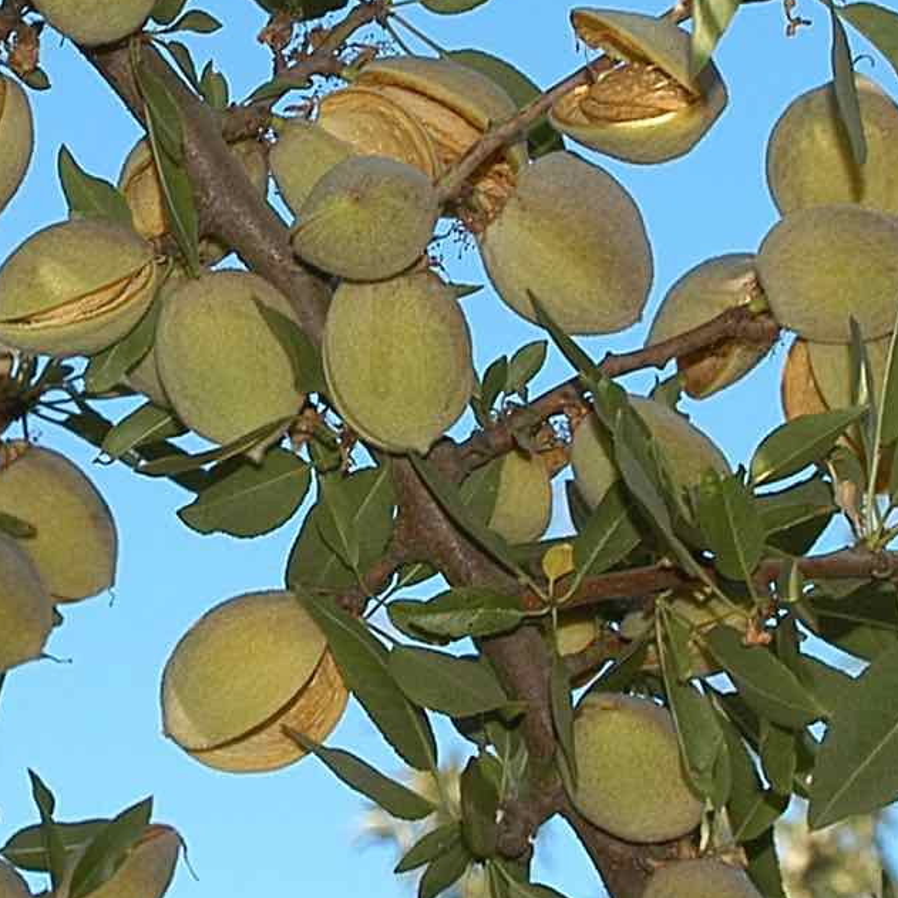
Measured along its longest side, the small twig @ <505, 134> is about 5cm.
